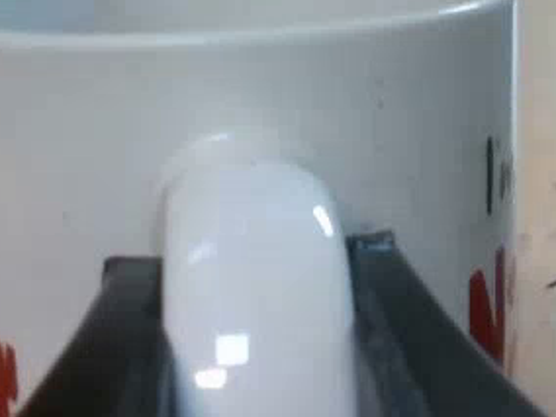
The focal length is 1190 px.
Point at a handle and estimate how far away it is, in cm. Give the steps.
Position in the image: (255, 271)
Endpoints: (170, 343), (350, 335)
Size in the image = sqrt((350 - 170)**2 + (343 - 335)**2) = 180 px
Actual size ~ 1.4 cm
Distance = focal length * actual size / size in the image = 1190 * 1.4 / 180 = 9.3 cm
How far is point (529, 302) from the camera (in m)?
0.349
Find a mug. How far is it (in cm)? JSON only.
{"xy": [212, 114], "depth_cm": 13.3}
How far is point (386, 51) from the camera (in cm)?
14.3
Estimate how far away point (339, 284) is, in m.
0.099
